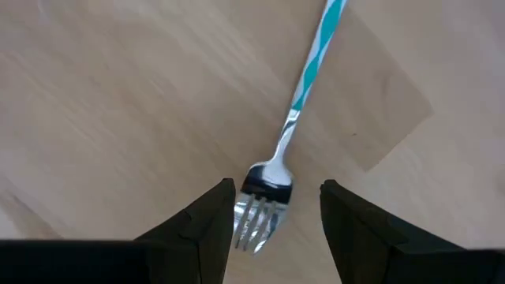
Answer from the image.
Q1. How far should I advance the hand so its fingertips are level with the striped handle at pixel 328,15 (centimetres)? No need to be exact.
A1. Still 4 cm.

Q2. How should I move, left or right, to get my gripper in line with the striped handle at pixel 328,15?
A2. Pretty sure it's right.

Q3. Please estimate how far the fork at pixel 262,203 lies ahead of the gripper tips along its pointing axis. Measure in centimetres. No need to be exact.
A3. Looks like 1 cm.

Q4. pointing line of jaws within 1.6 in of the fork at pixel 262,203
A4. yep

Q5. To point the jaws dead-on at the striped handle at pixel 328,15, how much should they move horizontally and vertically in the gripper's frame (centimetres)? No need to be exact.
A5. You'd move 3 cm right and 7 cm up.

